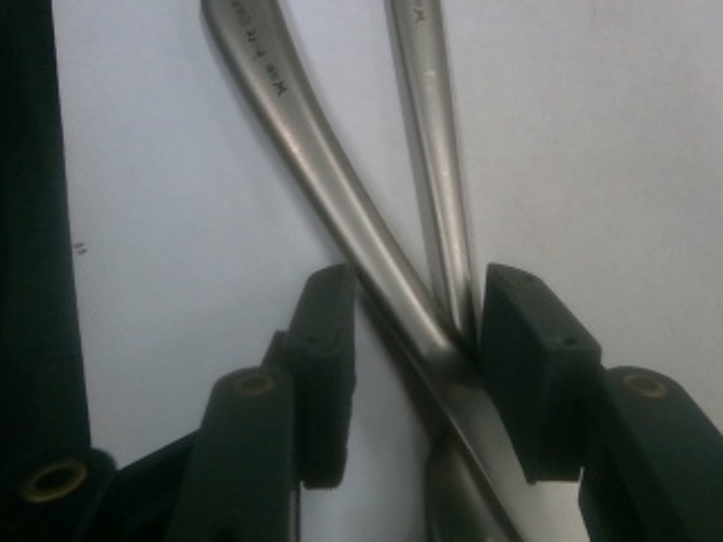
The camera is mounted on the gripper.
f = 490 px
Let me know whether point <7, 373> is farther from the camera than 4.7 cm. Answer yes or no.
Yes
Let me know whether point <516, 348> is farther from the camera than 3.4 cm. Answer yes or no.
Yes
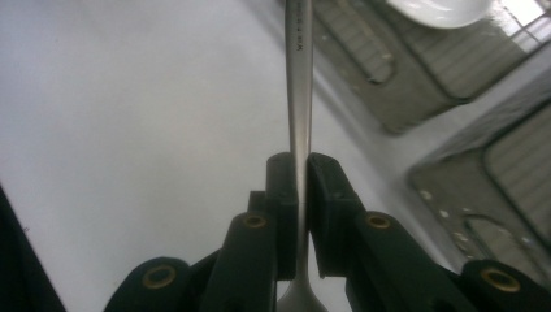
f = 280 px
Let me know whether point <60, 17> is farther from the camera than 55 cm. Answer yes or no.
No
Let me know whether point <17, 90> is farther from the camera than 30 cm. Answer yes or no.
No
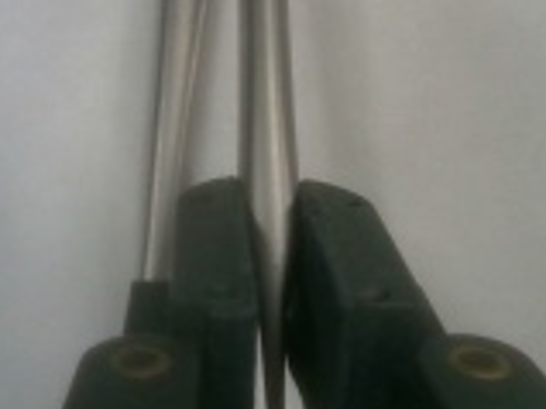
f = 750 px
Let me know whether point <424, 256> is farther from the camera than 30 cm. Answer yes or no.
No
Let me know whether point <544, 32> is farther from the camera than 9 cm. Answer yes or no.
Yes
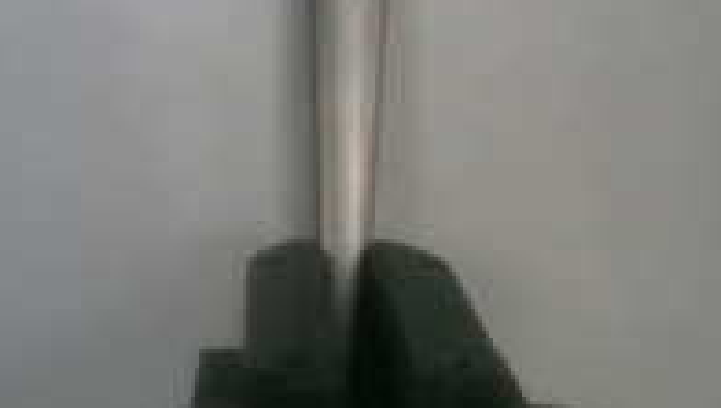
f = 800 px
Let me know whether point <171, 126> is farther from the camera than 5 cm. Answer yes or no.
Yes
Let me know whether point <645, 314> is farther from the camera than 5.9 cm. Answer yes or no.
Yes
